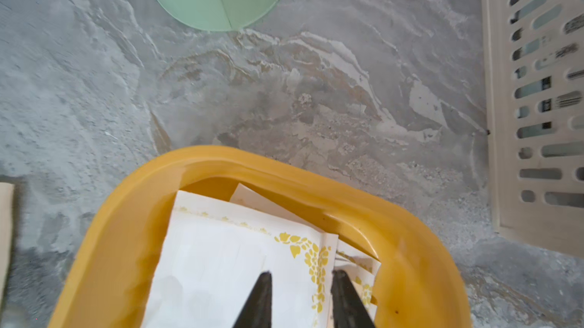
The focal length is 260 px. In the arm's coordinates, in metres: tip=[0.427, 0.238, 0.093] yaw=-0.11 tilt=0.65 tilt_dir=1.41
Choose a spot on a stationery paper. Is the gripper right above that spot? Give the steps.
Stationery paper: pixel (225, 241)
Going straight down, the gripper lands at: (303, 253)
Error right in the image ≈ -0.043 m
Error up in the image ≈ 0.007 m
Image right, in the arm's axes = (cos(yaw), sin(yaw)) = (cos(-0.11), sin(-0.11)) = (0.994, -0.110)
Image up, in the arm's axes = (-sin(yaw), cos(yaw)) = (0.110, 0.994)
Move = error right * image right + error up * image up = -0.043 * (0.994, -0.110) + 0.007 * (0.110, 0.994) = (-0.042, 0.012) m
Goal = tip + move = (0.427, 0.238) + (-0.042, 0.012) = (0.385, 0.250) m
Distance to move = sqrt((-0.042)^2 + 0.012^2) = 0.044 m
Lined up (within 0.02 m)? 0.044 >= 0.02, so no
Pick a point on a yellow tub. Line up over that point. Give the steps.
Yellow tub: pixel (120, 249)
Going straight down, the gripper lands at: (303, 253)
Error right in the image ≈ -0.083 m
Error up in the image ≈ 0.008 m
Image right, in the arm's axes = (cos(yaw), sin(yaw)) = (cos(-0.11), sin(-0.11)) = (0.994, -0.110)
Image up, in the arm's axes = (-sin(yaw), cos(yaw)) = (0.110, 0.994)
Move = error right * image right + error up * image up = -0.083 * (0.994, -0.110) + 0.008 * (0.110, 0.994) = (-0.082, 0.017) m
Goal = tip + move = (0.427, 0.238) + (-0.082, 0.017) = (0.345, 0.255) m
Distance to move = sqrt((-0.082)^2 + 0.017^2) = 0.084 m
Lined up before moving (within 0.02 m)? 0.084 >= 0.02, so no
